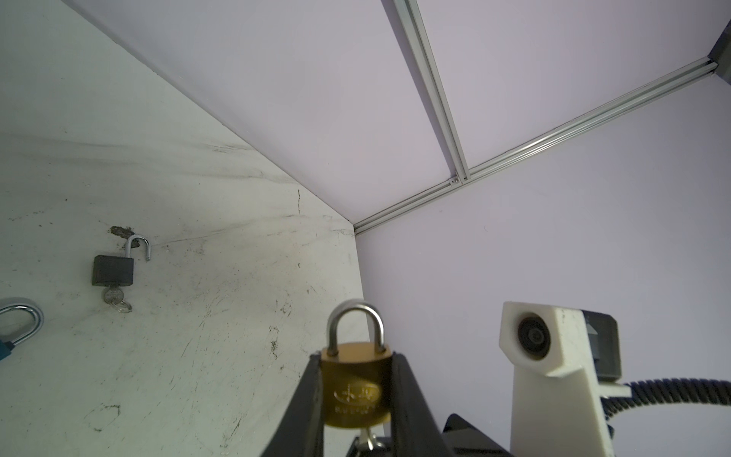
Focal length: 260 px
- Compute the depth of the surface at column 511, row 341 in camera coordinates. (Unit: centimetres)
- Roughly 14.3 cm.
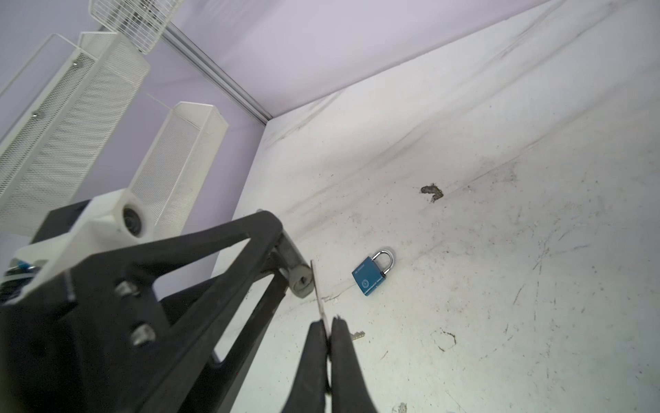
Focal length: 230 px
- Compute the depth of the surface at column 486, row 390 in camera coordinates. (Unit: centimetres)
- Roughly 21.6 cm.
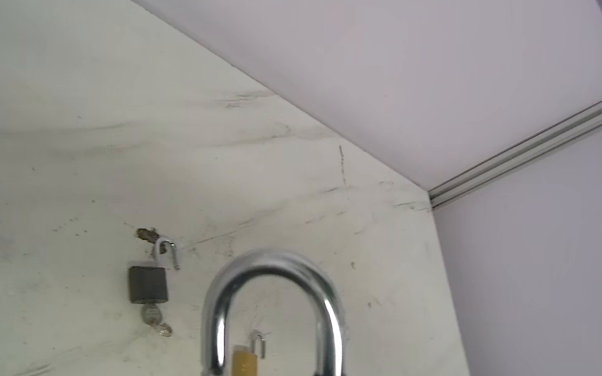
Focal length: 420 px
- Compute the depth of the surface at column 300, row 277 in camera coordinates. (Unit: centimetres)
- Roughly 8.7 cm.
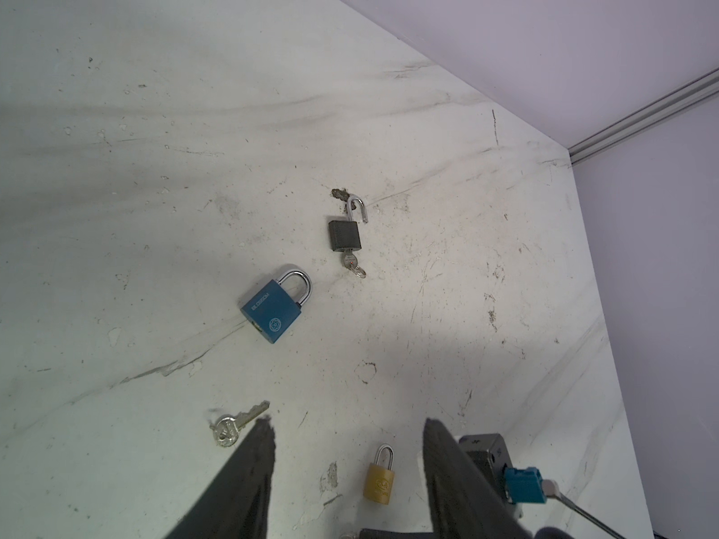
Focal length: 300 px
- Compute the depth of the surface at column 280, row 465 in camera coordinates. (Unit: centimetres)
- Roughly 23.8 cm.
